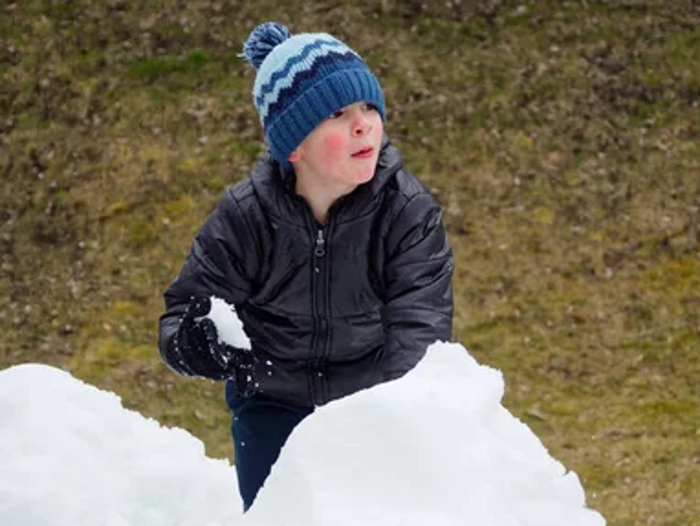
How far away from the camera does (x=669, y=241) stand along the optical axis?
975 cm

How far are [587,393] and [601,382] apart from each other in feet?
0.51

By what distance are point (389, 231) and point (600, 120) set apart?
7.19 metres

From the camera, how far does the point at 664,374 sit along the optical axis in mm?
8771

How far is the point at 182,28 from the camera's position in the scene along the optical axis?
1181 cm

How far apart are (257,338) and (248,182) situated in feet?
1.70

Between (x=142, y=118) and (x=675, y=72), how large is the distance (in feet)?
15.4

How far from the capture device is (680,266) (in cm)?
952

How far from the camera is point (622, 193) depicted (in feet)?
33.3

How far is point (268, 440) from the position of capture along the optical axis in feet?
13.7

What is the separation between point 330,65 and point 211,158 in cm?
696

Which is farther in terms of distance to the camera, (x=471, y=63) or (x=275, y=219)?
(x=471, y=63)

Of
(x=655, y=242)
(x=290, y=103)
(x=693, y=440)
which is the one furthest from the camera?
(x=655, y=242)

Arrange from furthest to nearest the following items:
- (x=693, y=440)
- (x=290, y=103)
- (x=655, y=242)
(x=655, y=242) → (x=693, y=440) → (x=290, y=103)

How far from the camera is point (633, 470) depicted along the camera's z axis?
7.87 m

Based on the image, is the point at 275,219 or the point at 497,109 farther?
the point at 497,109

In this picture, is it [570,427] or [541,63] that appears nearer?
[570,427]

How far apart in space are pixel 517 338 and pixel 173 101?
12.9 ft

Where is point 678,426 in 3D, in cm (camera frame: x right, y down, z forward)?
(218, 108, 829)

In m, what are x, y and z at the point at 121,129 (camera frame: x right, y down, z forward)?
(-1.96, -1.15, 10.99)

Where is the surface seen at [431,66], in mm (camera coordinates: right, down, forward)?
(732, -1760, 11340)

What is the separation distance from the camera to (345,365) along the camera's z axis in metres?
4.12

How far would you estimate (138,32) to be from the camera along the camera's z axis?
1179cm
